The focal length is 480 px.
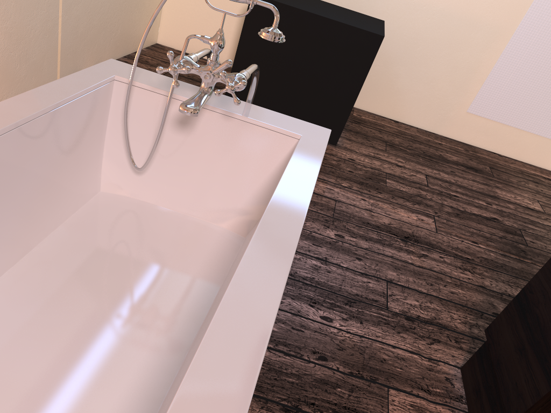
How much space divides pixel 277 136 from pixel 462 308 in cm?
124

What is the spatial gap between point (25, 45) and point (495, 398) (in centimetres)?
279

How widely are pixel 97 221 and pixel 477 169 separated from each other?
322 cm

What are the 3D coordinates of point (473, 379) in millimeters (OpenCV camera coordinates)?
(711, 554, 1709)

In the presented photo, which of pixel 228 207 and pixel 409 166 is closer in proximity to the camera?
pixel 228 207

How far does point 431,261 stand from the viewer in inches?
95.4

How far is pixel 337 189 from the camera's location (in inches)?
111

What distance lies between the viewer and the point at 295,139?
152 cm

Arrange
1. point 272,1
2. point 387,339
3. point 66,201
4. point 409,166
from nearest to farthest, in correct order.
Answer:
point 66,201, point 387,339, point 272,1, point 409,166

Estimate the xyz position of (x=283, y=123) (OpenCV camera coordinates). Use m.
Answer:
(0.03, -0.33, 1.56)

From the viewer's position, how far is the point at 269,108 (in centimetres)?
335

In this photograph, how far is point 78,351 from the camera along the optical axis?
108cm

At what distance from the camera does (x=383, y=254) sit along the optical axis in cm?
235

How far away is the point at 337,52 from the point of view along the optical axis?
3.07m

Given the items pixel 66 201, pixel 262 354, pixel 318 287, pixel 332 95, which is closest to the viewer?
pixel 262 354

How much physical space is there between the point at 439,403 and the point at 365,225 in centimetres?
108

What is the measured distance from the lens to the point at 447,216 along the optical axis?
291cm

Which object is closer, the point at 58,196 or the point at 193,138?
the point at 58,196

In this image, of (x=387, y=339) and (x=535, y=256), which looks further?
(x=535, y=256)

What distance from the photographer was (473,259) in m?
2.56

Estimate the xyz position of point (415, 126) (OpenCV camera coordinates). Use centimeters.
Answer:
(127, -90, 434)

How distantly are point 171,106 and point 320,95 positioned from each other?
1881 millimetres

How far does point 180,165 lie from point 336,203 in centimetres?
126
